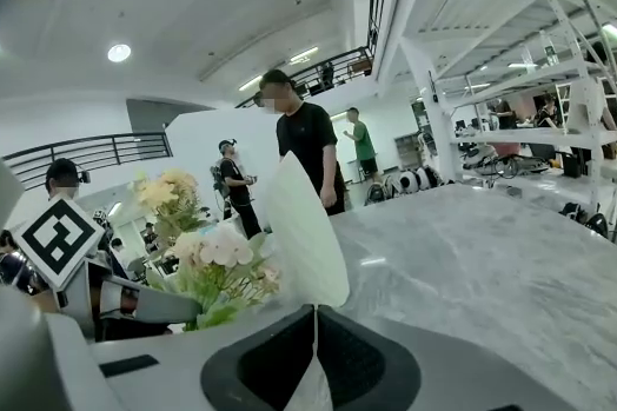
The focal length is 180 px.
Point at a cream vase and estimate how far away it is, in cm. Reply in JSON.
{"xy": [303, 226], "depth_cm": 19.5}
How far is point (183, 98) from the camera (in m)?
4.415
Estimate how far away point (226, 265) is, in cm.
18.7
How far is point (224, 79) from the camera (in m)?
5.492
